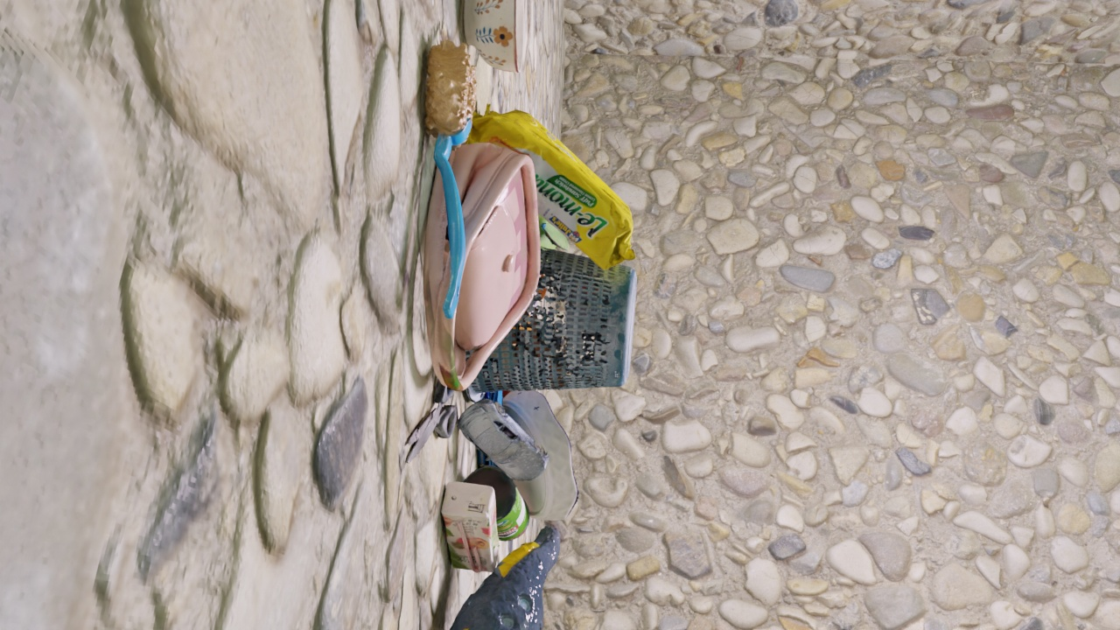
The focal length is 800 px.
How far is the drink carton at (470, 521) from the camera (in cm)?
89.0
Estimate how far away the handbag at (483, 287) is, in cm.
77.5
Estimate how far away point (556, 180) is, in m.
0.93
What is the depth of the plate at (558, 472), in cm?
119.2
